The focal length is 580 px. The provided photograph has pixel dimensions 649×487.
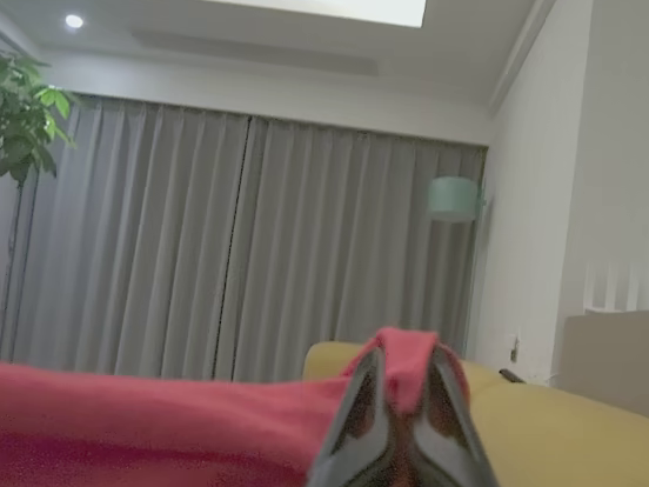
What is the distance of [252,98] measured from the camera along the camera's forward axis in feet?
12.811

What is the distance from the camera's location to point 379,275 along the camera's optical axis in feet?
12.080

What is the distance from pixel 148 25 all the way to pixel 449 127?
1869mm

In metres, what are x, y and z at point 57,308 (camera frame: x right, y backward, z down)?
(-1.657, -3.808, 0.420)

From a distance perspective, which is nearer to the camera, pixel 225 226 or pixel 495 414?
pixel 495 414

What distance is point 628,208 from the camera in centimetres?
174.8

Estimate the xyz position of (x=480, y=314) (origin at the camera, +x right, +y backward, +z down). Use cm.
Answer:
(84.8, -307.2, 38.5)

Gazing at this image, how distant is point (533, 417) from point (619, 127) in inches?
47.32

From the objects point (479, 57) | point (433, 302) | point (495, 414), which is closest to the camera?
point (495, 414)

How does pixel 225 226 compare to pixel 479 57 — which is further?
pixel 225 226

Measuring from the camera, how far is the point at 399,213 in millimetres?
3744

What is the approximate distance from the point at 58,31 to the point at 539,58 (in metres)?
2.946

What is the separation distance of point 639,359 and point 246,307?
281.3cm

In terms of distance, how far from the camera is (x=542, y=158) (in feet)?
7.323

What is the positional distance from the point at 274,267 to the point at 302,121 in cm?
94.1

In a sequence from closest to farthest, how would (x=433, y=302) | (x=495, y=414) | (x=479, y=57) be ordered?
(x=495, y=414)
(x=479, y=57)
(x=433, y=302)

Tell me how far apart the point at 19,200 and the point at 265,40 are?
185.2cm

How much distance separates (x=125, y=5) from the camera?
136.62 inches

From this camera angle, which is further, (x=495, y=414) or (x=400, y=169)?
(x=400, y=169)

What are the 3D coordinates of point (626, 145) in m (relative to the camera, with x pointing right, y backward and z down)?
(0.952, -1.784, -0.315)

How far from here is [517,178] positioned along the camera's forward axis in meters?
2.645

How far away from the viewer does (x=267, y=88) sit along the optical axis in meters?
3.904

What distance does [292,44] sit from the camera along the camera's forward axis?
3540mm
